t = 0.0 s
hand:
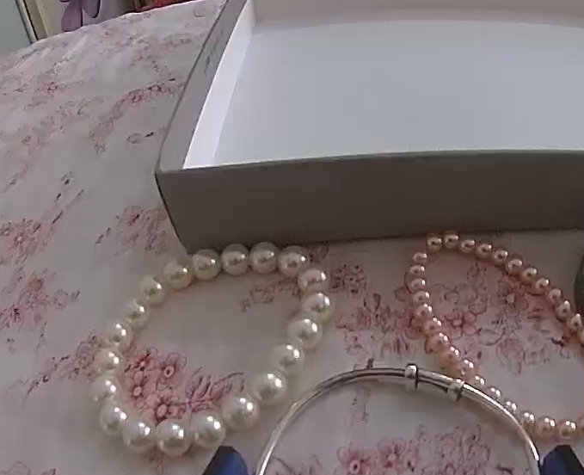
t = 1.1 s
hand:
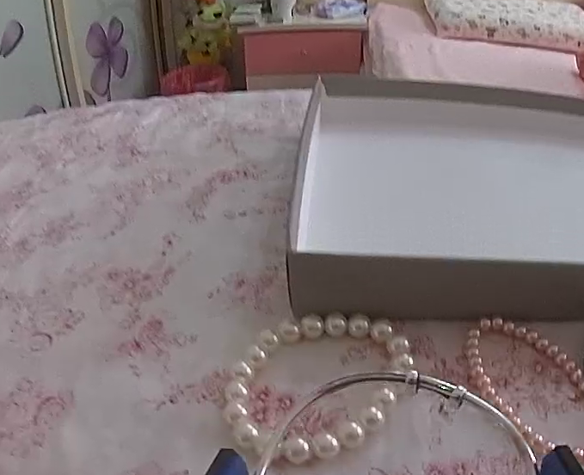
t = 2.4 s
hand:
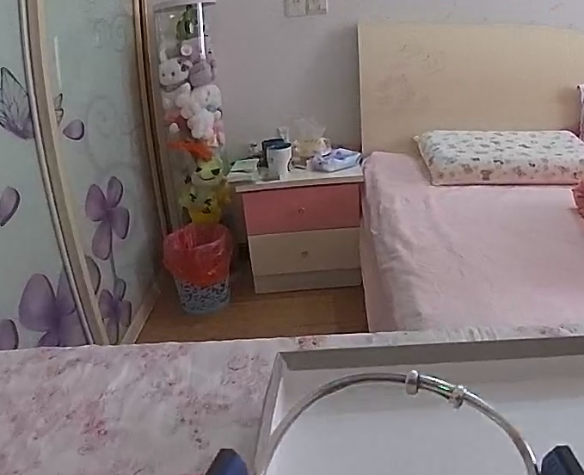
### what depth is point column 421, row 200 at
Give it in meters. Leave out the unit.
1.624

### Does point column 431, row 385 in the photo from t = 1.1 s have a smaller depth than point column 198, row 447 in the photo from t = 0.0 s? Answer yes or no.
no

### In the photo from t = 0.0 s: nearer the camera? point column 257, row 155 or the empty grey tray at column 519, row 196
empty grey tray at column 519, row 196

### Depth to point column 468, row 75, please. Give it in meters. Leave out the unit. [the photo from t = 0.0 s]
0.233

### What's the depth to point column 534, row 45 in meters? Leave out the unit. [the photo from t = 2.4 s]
1.937

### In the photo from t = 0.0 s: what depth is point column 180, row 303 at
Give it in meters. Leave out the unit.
0.162

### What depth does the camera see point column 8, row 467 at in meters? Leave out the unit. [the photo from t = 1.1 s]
0.168

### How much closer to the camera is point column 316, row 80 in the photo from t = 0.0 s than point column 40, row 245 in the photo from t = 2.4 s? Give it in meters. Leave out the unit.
1.118

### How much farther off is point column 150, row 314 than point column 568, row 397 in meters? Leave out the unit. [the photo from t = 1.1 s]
0.052

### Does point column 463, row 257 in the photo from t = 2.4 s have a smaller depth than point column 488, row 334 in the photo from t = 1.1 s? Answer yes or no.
no

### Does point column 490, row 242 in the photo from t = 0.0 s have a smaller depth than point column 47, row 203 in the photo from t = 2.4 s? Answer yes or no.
yes

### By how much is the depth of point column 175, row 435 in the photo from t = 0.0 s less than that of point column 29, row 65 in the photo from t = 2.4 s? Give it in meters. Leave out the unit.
1.172

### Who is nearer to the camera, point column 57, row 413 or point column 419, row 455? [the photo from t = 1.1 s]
point column 419, row 455

